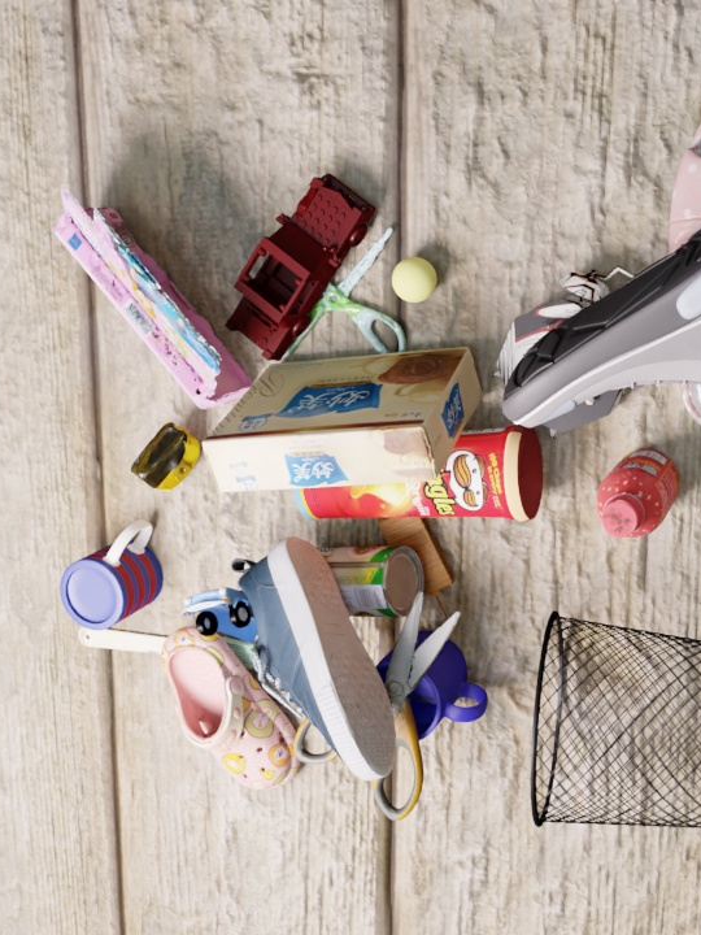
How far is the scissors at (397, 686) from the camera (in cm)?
108.3
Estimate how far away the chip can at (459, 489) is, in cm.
108.1
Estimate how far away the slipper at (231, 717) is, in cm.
120.8
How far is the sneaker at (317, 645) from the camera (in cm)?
105.6
